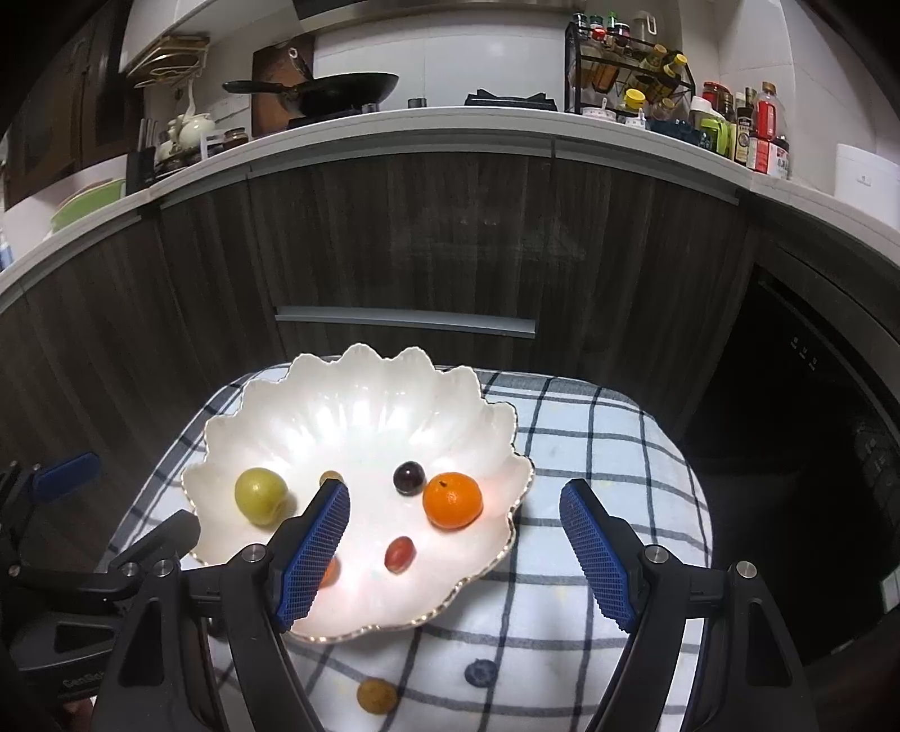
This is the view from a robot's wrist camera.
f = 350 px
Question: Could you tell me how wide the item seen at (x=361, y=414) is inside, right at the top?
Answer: 26.9 cm.

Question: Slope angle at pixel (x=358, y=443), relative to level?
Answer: 4 degrees.

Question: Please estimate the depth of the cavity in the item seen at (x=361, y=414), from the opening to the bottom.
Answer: 6.0 cm.

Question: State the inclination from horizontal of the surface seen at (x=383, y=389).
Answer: 51 degrees.

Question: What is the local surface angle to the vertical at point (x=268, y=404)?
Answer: 35 degrees.

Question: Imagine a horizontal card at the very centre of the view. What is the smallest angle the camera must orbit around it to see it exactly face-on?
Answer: 55 degrees.

